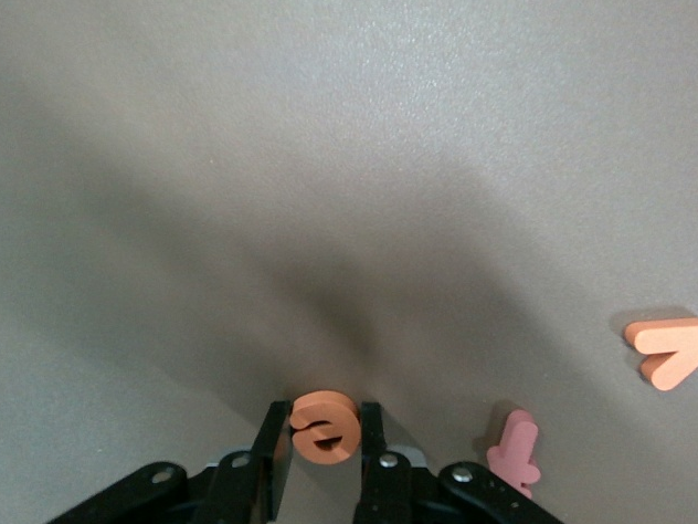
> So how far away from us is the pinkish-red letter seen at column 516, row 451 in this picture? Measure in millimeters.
147 mm
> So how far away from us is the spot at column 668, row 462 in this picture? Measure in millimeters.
149 mm
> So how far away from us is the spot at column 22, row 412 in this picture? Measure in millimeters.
170 mm
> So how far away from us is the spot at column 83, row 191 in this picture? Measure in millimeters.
147 mm
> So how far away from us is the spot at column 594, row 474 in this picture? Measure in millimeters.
152 mm
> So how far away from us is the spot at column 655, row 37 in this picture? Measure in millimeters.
120 mm
